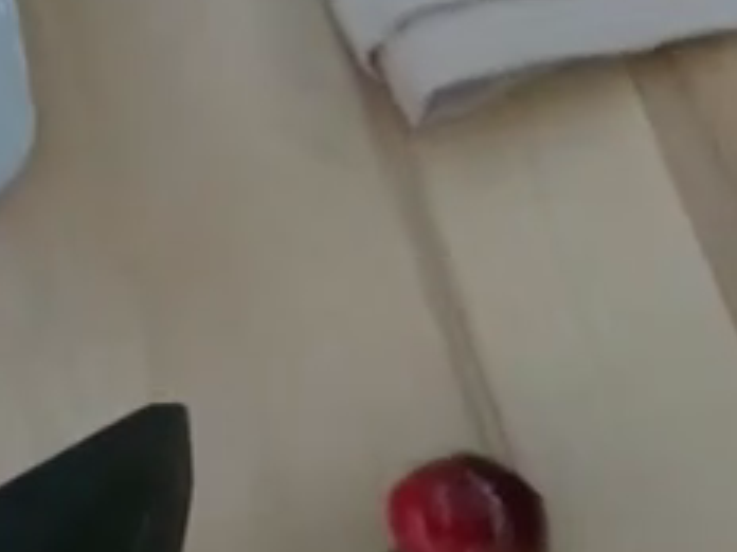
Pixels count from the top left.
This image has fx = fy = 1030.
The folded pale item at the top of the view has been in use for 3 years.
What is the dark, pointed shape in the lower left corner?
It looks like a finger of the robot's gripper.
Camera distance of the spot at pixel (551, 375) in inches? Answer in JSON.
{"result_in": 6.5}
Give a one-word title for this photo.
Tabletop
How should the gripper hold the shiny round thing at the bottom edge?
Gently, without squeezing hard
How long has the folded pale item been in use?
3 years
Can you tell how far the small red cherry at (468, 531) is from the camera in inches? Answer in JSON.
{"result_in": 5.8}
